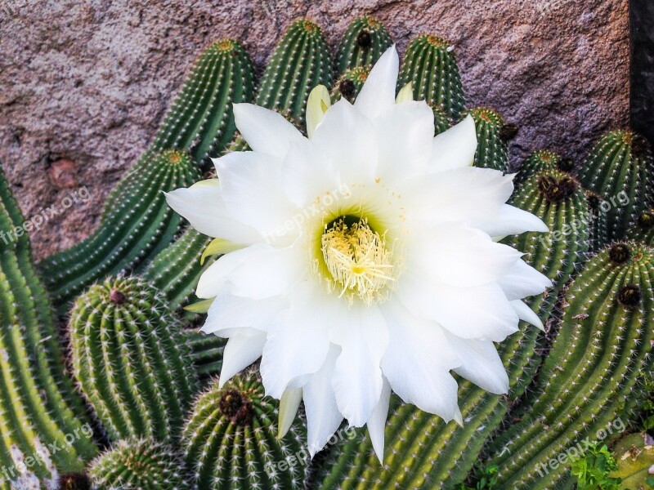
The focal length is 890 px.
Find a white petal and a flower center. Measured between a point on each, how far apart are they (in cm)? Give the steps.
White petal: pixel (359, 362), depth ≈ 41.0 cm
Flower center: pixel (357, 259), depth ≈ 44.7 cm
Offset across the image ≈ 4.7 cm
Depth offset = 44.7 - 41.0 = 3.7 cm
Straight-line distance = √(offset across the image² + depth offset²) = √(4.7² + 3.7²) = 6.0 cm
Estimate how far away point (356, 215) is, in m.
0.454
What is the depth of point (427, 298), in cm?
42.5
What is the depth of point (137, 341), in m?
0.533
